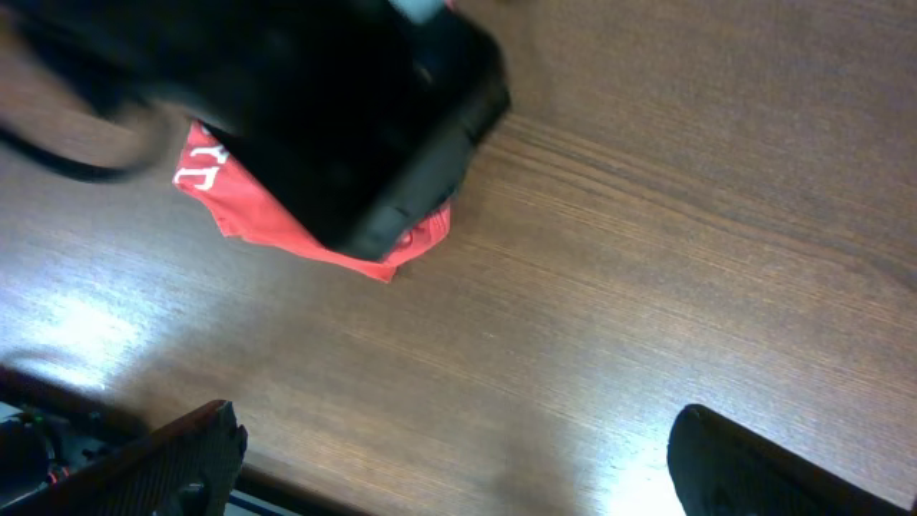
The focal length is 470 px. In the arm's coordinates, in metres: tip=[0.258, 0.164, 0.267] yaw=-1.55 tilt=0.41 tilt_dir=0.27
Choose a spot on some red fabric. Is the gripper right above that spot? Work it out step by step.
Red fabric: pixel (215, 179)
Spot straight below the gripper: (493, 290)
Error right in the image ≈ -0.202 m
Error up in the image ≈ 0.083 m
Image right, in the arm's axes = (cos(yaw), sin(yaw)) = (cos(-1.55), sin(-1.55)) = (0.021, -1.000)
Image up, in the arm's axes = (-sin(yaw), cos(yaw)) = (1.000, 0.021)
Move = error right × image right + error up × image up = -0.202 × (0.021, -1.000) + 0.083 × (1.000, 0.021) = (0.079, 0.204) m
New position = tip + move = (0.258, 0.164) + (0.079, 0.204) = (0.337, 0.368) m
Distance to move = √(0.079² + 0.204²) = 0.219 m
Lined up (within 0.02 m)? 0.219 ≥ 0.02, so no
